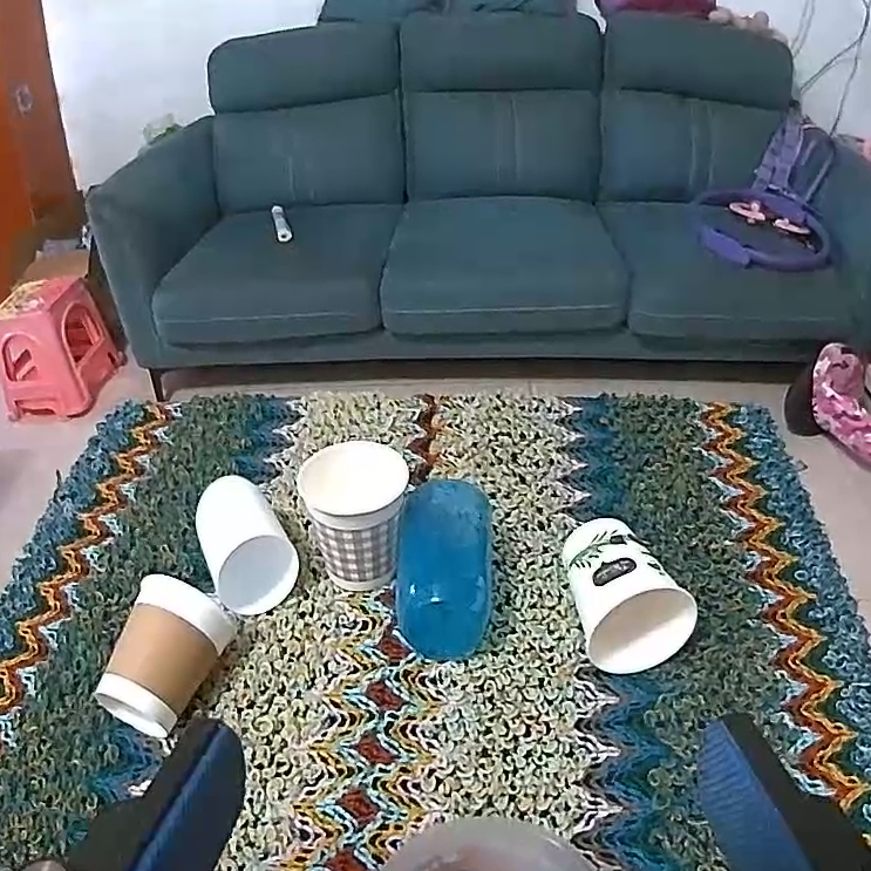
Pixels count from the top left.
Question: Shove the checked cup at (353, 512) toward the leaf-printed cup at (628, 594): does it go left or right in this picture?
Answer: right

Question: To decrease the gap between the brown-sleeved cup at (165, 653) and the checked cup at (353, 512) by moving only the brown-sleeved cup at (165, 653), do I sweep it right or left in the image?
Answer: right

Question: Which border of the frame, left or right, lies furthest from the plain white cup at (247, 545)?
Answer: right

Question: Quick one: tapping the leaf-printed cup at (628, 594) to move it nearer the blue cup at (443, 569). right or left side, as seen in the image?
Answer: right

